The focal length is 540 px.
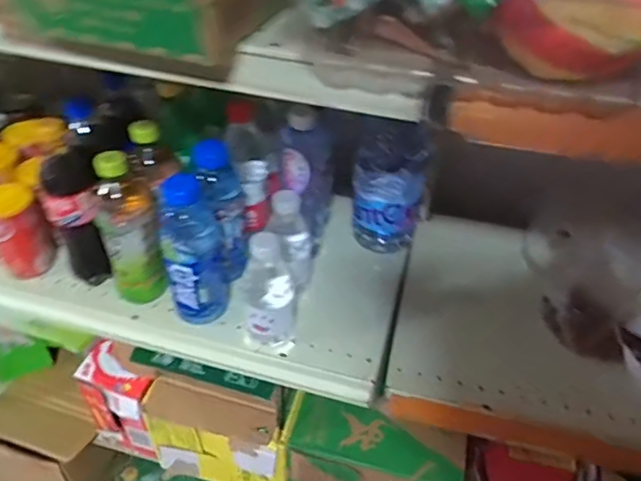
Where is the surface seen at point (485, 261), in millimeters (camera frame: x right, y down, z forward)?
(247, 32, 810)

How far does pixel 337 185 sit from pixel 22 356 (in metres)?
0.668

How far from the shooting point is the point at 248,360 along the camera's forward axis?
2.237 feet

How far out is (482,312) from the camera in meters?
0.741

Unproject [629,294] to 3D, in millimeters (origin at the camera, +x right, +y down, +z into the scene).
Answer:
(371, 65, 650)

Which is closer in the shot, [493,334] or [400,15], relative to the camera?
[400,15]

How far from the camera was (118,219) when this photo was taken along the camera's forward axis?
0.642m

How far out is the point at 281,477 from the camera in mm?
812

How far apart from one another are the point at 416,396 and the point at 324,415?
0.187 m

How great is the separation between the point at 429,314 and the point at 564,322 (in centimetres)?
17.1

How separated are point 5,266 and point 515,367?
2.347 feet

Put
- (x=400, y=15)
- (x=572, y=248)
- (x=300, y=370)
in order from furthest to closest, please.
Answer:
(x=572, y=248) > (x=300, y=370) > (x=400, y=15)

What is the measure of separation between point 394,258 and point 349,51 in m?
0.461

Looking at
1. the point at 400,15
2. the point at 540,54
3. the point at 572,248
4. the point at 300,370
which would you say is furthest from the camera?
the point at 572,248

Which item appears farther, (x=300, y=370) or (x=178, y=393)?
(x=178, y=393)

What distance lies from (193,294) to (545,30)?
0.487 meters

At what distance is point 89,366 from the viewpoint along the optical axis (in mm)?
836

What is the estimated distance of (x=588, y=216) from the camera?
0.695 m

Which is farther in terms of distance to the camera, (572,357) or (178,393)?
(178,393)

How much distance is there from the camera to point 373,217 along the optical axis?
2.510ft

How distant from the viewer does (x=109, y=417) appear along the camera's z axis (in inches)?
33.74

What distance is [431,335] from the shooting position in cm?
75.0

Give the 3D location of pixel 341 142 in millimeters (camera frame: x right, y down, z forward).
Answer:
(28, -134, 740)
